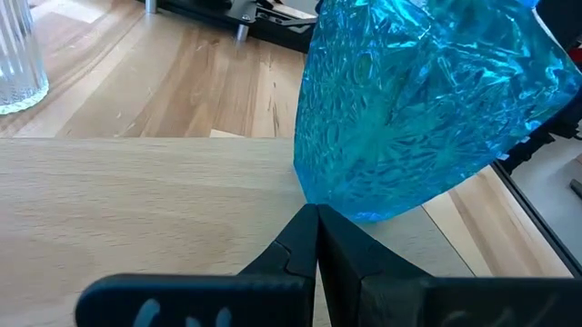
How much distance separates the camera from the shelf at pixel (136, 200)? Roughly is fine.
About 12 cm.

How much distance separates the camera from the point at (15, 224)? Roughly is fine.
About 9 cm.

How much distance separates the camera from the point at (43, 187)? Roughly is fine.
About 11 cm.

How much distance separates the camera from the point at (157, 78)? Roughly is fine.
About 25 cm.

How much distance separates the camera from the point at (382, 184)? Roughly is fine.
About 11 cm.

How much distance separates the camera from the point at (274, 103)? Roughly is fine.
About 29 cm.

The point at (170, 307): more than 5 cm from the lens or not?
no

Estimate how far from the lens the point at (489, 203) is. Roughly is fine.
About 28 cm.

